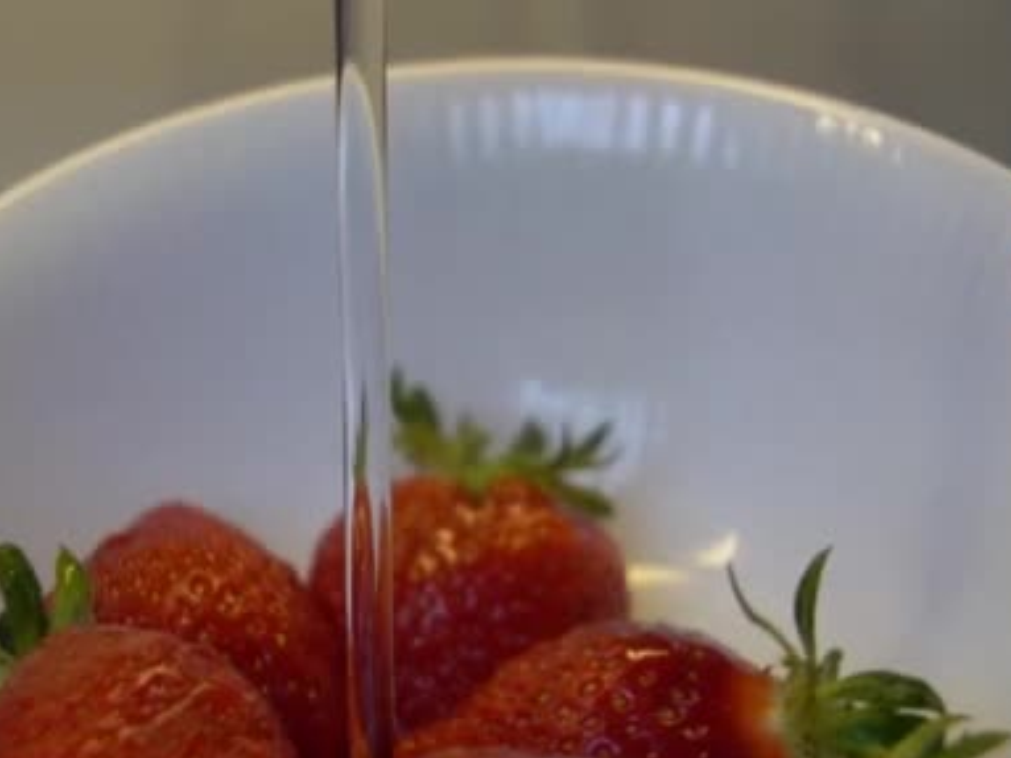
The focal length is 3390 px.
Q1. Order point (703, 318) and the strawberry at (687, 703) by distance to the camera: which is closest?
A1. the strawberry at (687, 703)

Q2. Order point (43, 619) and point (772, 149) by distance to the camera: which is closest?
A2. point (43, 619)

Q3. Order point (117, 244) and the green strawberry calyx at (835, 698) by distance to the camera: which is closest?
A3. the green strawberry calyx at (835, 698)

Q4. Compute the norm of the vector from point (117, 244) to the strawberry at (687, 703). In cm, please. Round it.
A4. roughly 8 cm

Q5. I'm wondering how far point (43, 619) is from the green strawberry calyx at (835, 698). In cm, please. Round it.
A5. roughly 7 cm

